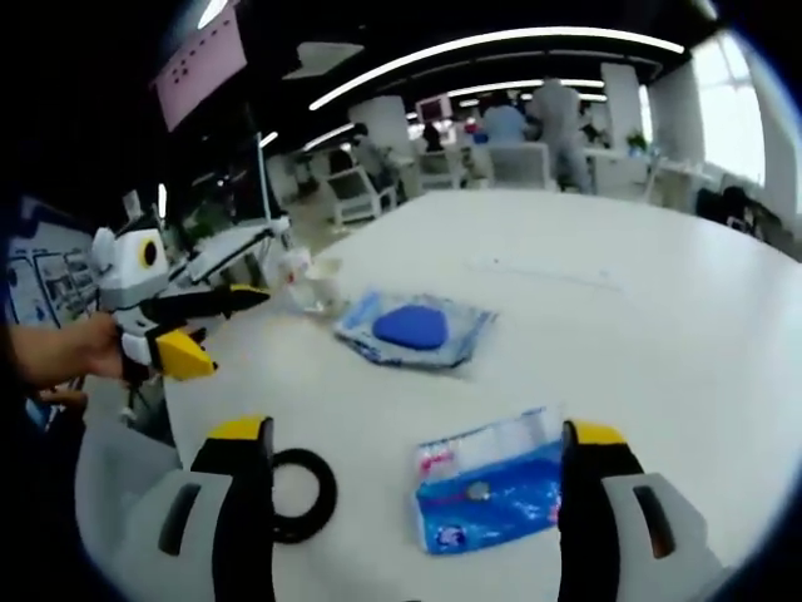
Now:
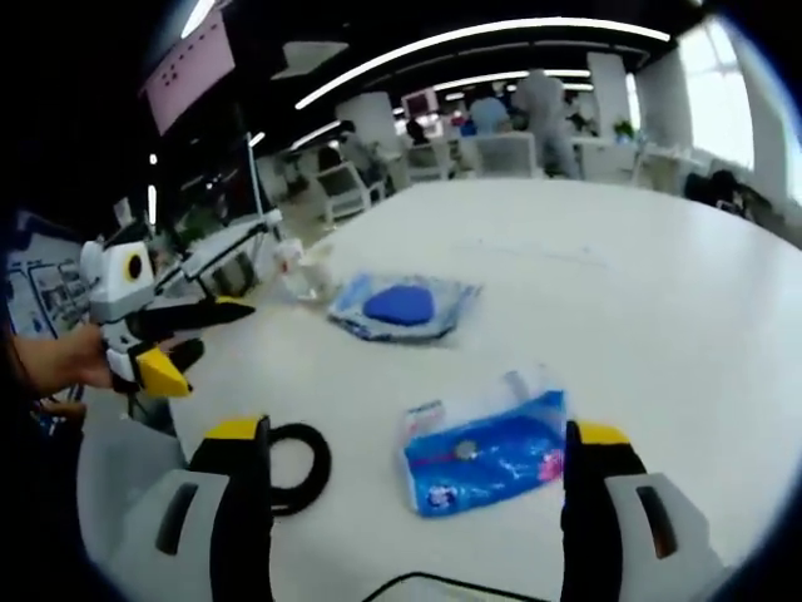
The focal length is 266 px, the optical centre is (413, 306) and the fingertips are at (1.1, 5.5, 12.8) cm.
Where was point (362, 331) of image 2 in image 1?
[372, 354]
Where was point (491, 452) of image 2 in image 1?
[505, 494]
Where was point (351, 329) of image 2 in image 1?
[360, 350]
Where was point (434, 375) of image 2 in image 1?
[446, 407]
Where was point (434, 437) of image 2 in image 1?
[447, 481]
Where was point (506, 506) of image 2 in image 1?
[516, 545]
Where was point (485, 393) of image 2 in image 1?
[500, 432]
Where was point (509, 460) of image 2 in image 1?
[522, 502]
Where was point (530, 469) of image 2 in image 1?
[542, 511]
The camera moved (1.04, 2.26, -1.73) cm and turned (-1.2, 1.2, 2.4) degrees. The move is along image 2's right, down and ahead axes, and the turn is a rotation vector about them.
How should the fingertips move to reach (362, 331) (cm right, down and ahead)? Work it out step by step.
In image 1: (372, 354)
Lens distortion: small
With the camera's turn undone = (372, 354) rotated by (1.2, -1.2, -2.4) degrees = (368, 350)
Disparity in y = 350 - 331 = 19 px
Pixels from centre = 350 - 306 = 44 px
Depth = (focal length * move down - pixels from centre * move ahead) / disparity = (266 * 2.26 - 44 * (-1.73)) / 19 = (601.16 - (-76.12)) / 19 = 677.28 / 19 = 35.6 cm
Right of the camera ≈ -6.8 cm
Down from the camera ≈ 3.5 cm
Offset = (right, down, depth) - fingertips = (-6.8, 3.5, 35.6) - (1.1, 5.5, 12.8) = (-7.9, -2.0, 22.8) cm
Is that point where the fingertips would close? no
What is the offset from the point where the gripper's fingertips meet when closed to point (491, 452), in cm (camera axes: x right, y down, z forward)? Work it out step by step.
In image 1: (505, 494)
Lens distortion: too large to triangulate
Estimated depth ≈ 17.8 cm
Right of the camera ≈ 6.1 cm
Down from the camera ≈ 11.4 cm
Offset = (right, down, depth) - fingertips = (6.1, 11.4, 17.8) - (1.1, 5.5, 12.8) = (5.0, 5.9, 5.0) cm
Is that point where the fingertips would close? no
